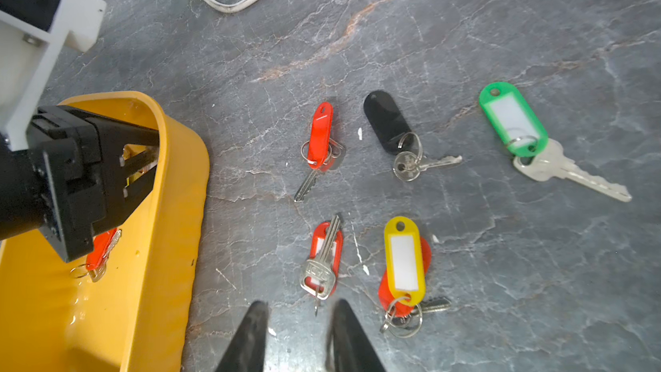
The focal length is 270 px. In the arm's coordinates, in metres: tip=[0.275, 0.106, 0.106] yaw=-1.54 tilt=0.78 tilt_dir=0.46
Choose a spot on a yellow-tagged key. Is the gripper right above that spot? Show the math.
Yellow-tagged key: pixel (401, 231)
Where the gripper would land: (355, 264)
Gap right in the picture ≈ 0.032 m
Gap up in the picture ≈ 0.021 m
Picture right, in the arm's axes = (cos(yaw), sin(yaw)) = (cos(-1.54), sin(-1.54)) = (0.031, -1.000)
Picture up, in the arm's axes = (-sin(yaw), cos(yaw)) = (1.000, 0.031)
Move = gap right · picture right + gap up · picture up = 0.032 · (0.031, -1.000) + 0.021 · (1.000, 0.031) = (0.022, -0.031) m
Target = tip + move = (0.275, 0.106) + (0.022, -0.031) = (0.297, 0.075) m
Distance to move = √(0.022² + (-0.031)²) = 0.038 m
Lined up (within 0.02 m)? 0.038 ≥ 0.02, so no
